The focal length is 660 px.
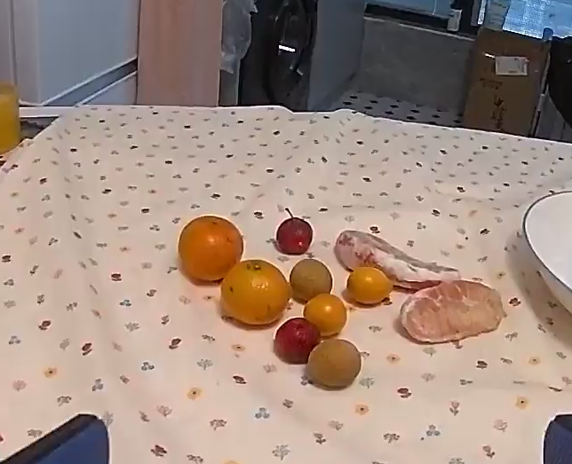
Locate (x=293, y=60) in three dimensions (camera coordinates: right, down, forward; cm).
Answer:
(2.1, -57.2, 215.8)

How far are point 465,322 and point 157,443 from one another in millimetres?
203

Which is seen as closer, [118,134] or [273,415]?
[273,415]

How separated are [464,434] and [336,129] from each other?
39.2cm

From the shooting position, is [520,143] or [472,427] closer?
[472,427]

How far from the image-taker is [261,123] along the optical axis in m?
0.663

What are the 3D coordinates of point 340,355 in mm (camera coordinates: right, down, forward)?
(28, 65, 343)

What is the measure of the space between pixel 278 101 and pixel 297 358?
1829 millimetres

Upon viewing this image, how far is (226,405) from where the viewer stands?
0.326 metres

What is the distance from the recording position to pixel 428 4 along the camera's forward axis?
2.880 m

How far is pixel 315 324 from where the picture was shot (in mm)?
377

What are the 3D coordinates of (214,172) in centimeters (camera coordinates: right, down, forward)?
(-6.1, -5.1, 56.0)

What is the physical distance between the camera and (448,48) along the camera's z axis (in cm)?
280.1

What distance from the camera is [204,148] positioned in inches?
23.90

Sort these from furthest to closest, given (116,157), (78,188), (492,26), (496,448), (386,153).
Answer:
(492,26), (386,153), (116,157), (78,188), (496,448)

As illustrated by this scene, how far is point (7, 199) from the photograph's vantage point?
47.7 centimetres

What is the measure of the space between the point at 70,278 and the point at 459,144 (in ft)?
1.429

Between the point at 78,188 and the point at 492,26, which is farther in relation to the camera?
the point at 492,26

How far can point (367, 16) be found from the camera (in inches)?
114.81

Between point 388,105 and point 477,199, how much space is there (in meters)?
2.416

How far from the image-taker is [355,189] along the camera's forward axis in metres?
0.555

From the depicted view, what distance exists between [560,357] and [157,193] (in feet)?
1.062

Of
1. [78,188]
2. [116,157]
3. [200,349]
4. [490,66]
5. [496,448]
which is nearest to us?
[496,448]
